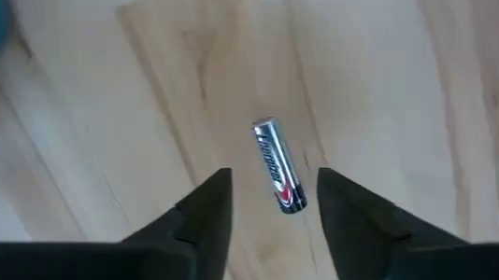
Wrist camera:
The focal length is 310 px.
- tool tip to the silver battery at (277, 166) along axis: 4 cm
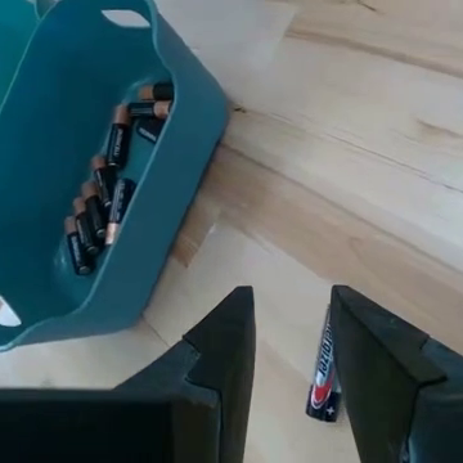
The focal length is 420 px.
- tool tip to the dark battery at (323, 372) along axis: 5 cm
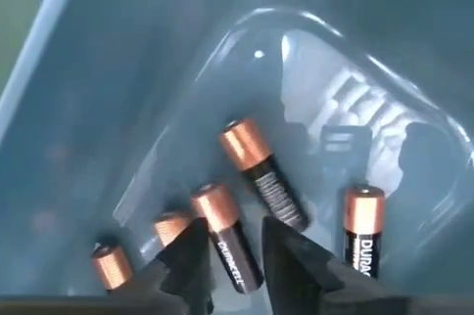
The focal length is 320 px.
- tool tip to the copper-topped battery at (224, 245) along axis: 1 cm
